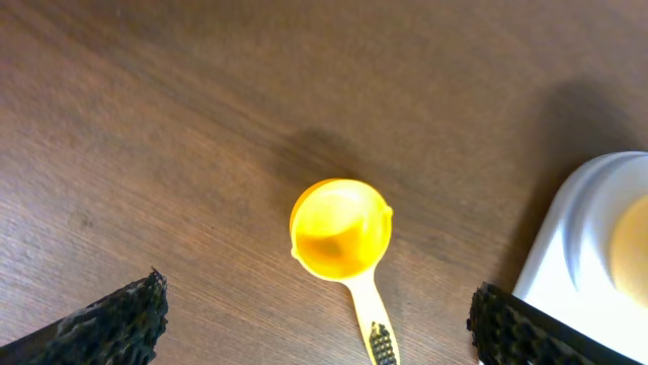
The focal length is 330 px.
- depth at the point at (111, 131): 21.2 centimeters
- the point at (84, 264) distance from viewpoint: 20.6 centimeters
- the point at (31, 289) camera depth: 20.0 centimeters
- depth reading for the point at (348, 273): 21.2 centimeters
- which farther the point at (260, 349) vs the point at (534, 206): the point at (534, 206)
